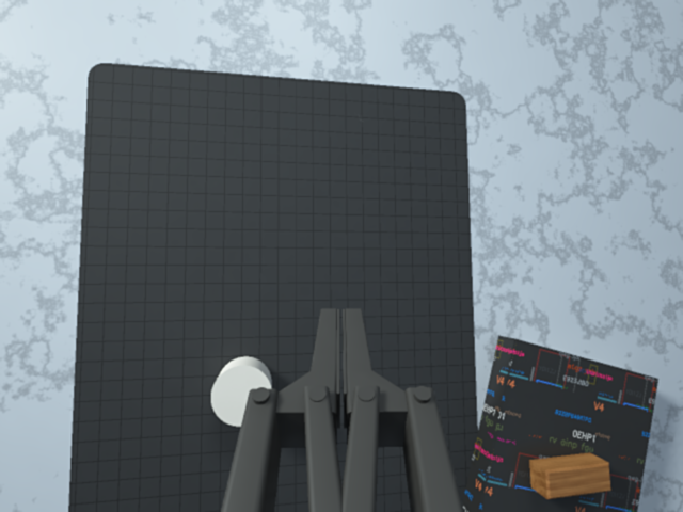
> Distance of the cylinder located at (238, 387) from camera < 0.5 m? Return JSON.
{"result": true}
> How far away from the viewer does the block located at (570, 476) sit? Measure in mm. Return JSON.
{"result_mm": 263}
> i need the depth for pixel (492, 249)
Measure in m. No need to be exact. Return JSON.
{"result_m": 0.31}
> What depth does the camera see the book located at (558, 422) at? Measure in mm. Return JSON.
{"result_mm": 285}
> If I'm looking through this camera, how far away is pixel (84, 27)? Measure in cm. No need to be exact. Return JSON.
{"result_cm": 27}
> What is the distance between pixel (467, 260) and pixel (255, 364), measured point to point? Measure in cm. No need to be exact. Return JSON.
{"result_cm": 17}
